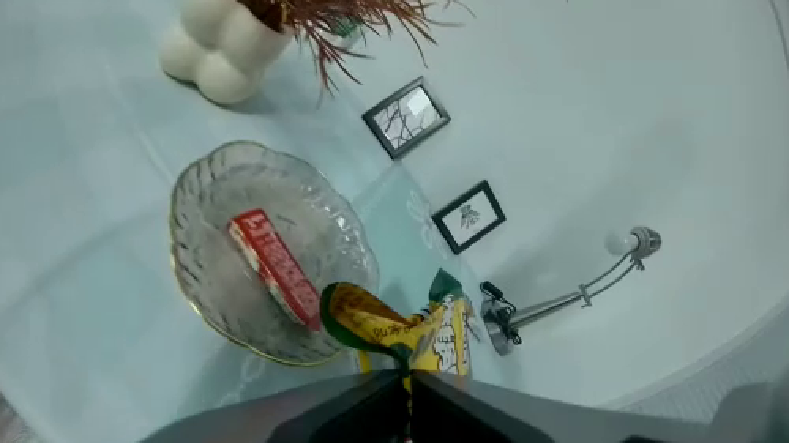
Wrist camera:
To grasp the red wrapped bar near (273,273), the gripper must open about 2.4 centimeters.
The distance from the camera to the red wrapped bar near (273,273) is 13.5 centimeters.
